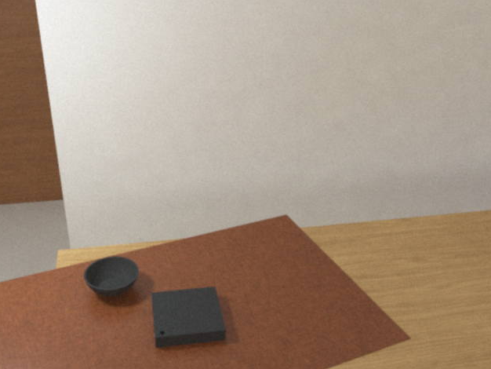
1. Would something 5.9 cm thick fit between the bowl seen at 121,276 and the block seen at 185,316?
Nope
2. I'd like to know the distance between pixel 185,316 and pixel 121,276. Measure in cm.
17.0 cm
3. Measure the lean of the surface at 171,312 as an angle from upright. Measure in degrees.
90 deg
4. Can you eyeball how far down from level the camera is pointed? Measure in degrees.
29 deg
